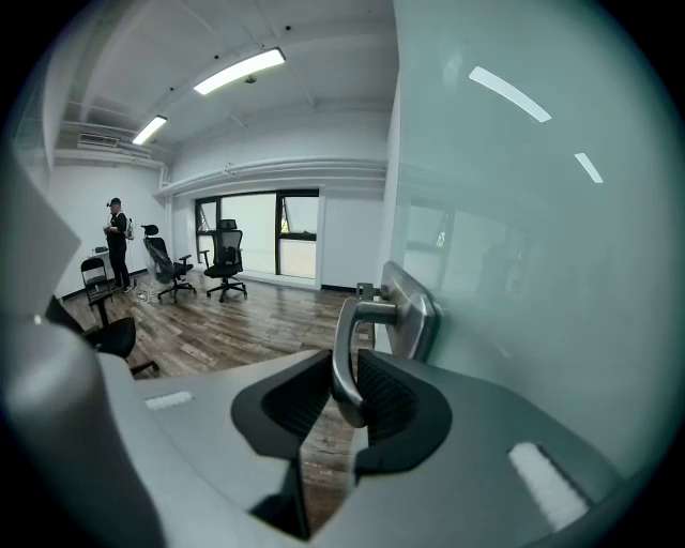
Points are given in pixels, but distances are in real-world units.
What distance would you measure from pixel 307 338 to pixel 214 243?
83.16 inches

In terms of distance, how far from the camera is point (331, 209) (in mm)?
2450

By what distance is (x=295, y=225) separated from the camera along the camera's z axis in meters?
2.844

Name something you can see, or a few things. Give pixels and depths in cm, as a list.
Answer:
- handle (374, 313): 14.5 cm

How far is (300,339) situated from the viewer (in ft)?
4.975

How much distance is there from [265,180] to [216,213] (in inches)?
64.56

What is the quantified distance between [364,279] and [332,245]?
2.537 feet

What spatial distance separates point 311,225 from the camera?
9.177ft

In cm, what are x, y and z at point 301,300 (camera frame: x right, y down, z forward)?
(-64.6, 43.6, 236.6)

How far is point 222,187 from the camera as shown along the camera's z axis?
2673 millimetres

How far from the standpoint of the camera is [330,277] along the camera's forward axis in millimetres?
2752

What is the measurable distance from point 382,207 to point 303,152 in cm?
151.2

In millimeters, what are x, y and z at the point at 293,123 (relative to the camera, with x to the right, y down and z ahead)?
(-824, -2404, 2041)

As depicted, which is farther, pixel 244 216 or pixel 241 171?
pixel 244 216

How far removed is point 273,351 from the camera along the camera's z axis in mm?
1308

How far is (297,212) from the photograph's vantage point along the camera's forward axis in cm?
277.4
